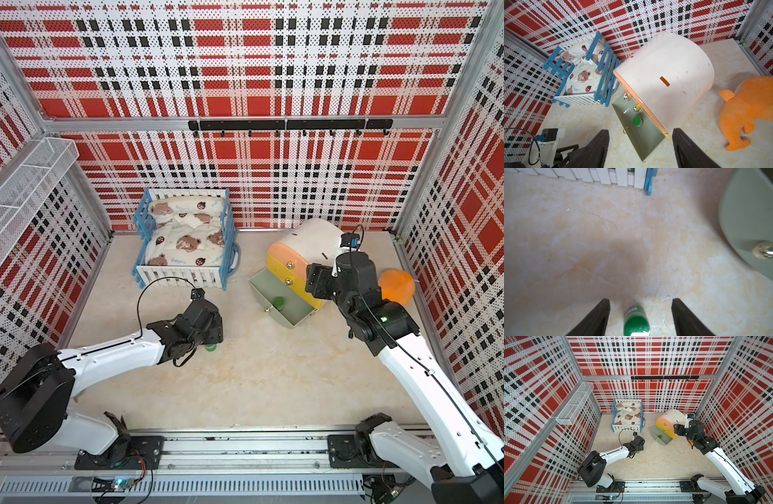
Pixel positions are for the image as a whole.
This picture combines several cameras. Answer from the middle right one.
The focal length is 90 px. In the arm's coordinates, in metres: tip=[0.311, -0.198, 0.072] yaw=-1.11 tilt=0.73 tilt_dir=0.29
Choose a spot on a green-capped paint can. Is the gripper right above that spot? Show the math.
Green-capped paint can: at (636, 321)
Going straight down, the gripper lands at: (634, 293)
Gap right in the picture ≈ 0.000 m
Gap up in the picture ≈ -0.021 m
Picture right, in the arm's axes = (cos(yaw), sin(yaw)) = (cos(-1.11), sin(-1.11)) = (0.445, -0.896)
Picture up, in the arm's axes = (-sin(yaw), cos(yaw)) = (0.896, 0.445)
Move = gap right × picture right + gap up × picture up = 0.000 × (0.445, -0.896) + (-0.021) × (0.896, 0.445) = (-0.019, -0.009) m
Target = tip + move = (0.311, -0.198) + (-0.019, -0.009) = (0.292, -0.207) m
Distance to move = √((-0.019)² + (-0.009)²) = 0.021 m
Lined up (within 0.02 m)? 0.021 ≥ 0.02, so no
